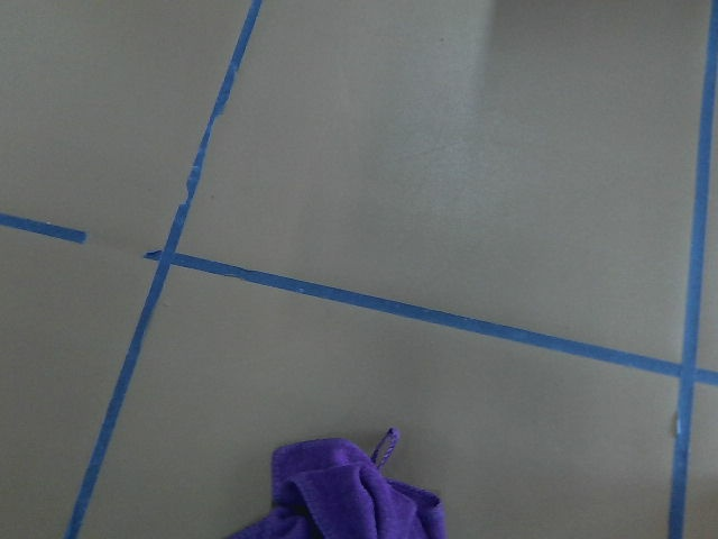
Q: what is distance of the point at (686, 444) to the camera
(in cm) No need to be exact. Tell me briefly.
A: The depth of the point at (686, 444) is 35 cm.
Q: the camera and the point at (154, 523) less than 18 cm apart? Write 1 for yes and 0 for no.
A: 0
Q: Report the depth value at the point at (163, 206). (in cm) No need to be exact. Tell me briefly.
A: The distance from the camera to the point at (163, 206) is 42 cm.
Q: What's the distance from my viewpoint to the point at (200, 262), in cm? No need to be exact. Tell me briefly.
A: From the lens, the point at (200, 262) is about 41 cm away.
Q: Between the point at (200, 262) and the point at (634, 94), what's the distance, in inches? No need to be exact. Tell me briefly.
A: Measured point to point, the point at (200, 262) and the point at (634, 94) are 15 in apart.
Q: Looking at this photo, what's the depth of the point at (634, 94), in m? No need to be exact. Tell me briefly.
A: In camera coordinates, the point at (634, 94) has a depth of 0.43 m.
